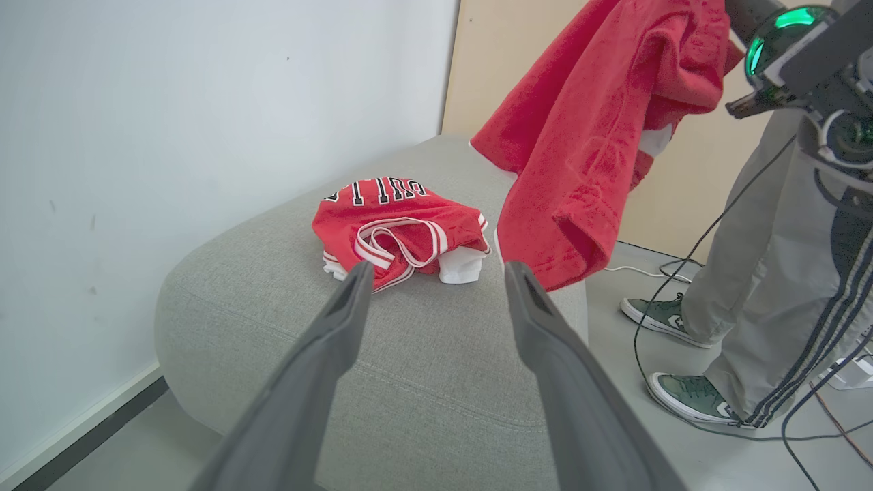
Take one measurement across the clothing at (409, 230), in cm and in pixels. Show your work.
Actual span ≈ 19.2 cm
Endpoints: (321, 239), (487, 224)
Apparent span = √((487 - 321)² + (239 - 224)²) = 167 px
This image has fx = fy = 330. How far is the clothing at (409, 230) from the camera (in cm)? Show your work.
Depth = focal length · actual span / apparent span = 330 · 19.2 / 167 = 37.9 cm
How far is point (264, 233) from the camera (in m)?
0.45
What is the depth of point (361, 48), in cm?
80.7
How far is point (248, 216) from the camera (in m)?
0.64
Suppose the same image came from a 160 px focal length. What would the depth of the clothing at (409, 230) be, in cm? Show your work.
Depth = focal length · actual span / apparent span = 160 · 19.2 / 167 = 18.4 cm
